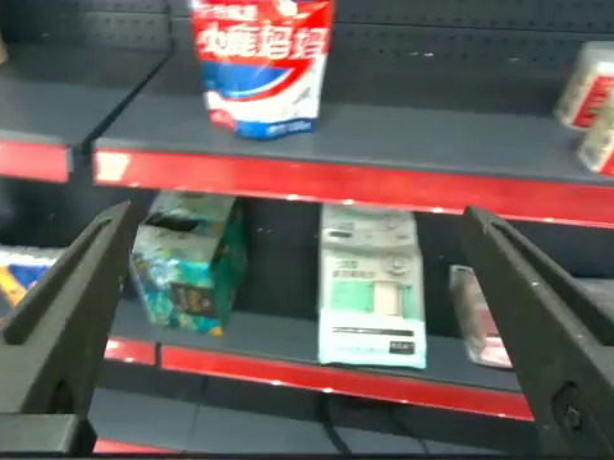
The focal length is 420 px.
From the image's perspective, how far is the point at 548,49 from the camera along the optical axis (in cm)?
63.2

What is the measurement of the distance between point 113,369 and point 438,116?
3.074 feet

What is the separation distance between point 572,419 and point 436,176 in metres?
0.36

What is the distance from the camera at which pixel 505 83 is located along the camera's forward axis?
61.0 centimetres

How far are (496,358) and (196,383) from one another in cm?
66.8

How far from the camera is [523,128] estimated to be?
0.51 metres

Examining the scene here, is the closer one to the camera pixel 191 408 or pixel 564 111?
pixel 564 111

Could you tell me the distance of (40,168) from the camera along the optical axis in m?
0.44

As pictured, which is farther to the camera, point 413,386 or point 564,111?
point 413,386

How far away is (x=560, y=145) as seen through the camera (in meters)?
0.48

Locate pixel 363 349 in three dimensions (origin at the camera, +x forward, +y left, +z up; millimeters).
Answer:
(678, -92, -192)

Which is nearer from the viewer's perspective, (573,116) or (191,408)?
(573,116)

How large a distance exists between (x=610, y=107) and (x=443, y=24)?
289 millimetres

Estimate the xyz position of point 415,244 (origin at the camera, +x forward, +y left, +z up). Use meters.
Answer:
(0.759, -0.191, -0.027)

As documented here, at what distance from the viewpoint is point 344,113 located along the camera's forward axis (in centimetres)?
52.0

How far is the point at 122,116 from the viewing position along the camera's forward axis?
0.48 meters

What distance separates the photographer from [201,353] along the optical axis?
68.5cm

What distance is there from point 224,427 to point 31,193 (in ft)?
2.20

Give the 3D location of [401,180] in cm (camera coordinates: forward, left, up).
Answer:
(43.4, -9.5, 4.9)

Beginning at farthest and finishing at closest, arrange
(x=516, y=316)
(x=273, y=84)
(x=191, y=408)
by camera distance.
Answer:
(x=191, y=408) > (x=273, y=84) > (x=516, y=316)

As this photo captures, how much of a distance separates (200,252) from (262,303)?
0.21 meters

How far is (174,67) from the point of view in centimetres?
60.6

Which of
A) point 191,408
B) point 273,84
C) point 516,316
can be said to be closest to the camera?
point 516,316
